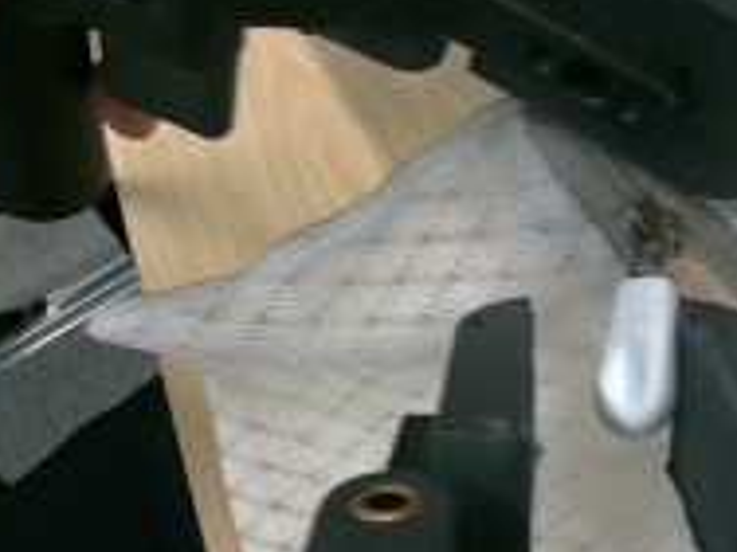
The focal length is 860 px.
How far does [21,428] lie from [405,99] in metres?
1.08

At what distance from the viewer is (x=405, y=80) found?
10.85 inches

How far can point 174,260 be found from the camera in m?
0.27

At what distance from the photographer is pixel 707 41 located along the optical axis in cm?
7.7

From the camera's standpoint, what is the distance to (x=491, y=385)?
0.265 feet

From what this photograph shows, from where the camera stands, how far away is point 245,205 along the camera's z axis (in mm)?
273

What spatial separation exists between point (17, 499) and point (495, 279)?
0.884 ft

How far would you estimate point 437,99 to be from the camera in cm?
26.2

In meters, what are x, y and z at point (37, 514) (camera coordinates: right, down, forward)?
(-0.116, 0.086, 0.328)

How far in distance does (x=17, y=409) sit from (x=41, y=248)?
28.4cm

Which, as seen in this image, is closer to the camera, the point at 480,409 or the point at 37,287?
the point at 480,409

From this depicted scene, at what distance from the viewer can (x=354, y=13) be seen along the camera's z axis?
0.08 metres

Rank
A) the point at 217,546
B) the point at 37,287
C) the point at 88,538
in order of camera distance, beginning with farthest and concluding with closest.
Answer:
1. the point at 37,287
2. the point at 88,538
3. the point at 217,546

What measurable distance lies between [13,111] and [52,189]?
18 mm

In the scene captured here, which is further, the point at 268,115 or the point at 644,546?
the point at 268,115

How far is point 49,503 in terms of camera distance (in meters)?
0.33

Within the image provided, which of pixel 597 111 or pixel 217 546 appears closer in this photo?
pixel 597 111

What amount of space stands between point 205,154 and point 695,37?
0.24 metres

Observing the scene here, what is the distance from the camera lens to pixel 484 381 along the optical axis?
0.08 metres

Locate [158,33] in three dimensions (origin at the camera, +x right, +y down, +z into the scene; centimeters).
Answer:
(-1.8, -2.2, 8.3)

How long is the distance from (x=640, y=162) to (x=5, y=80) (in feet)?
0.34

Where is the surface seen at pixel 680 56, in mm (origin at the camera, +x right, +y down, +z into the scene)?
(30, -21, 79)

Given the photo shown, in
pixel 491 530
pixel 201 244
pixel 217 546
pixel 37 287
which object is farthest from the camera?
pixel 37 287
